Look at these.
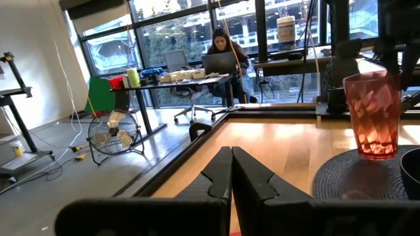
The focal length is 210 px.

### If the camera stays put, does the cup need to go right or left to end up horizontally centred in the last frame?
left

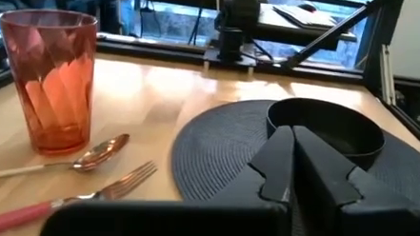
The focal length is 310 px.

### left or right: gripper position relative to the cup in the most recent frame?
right

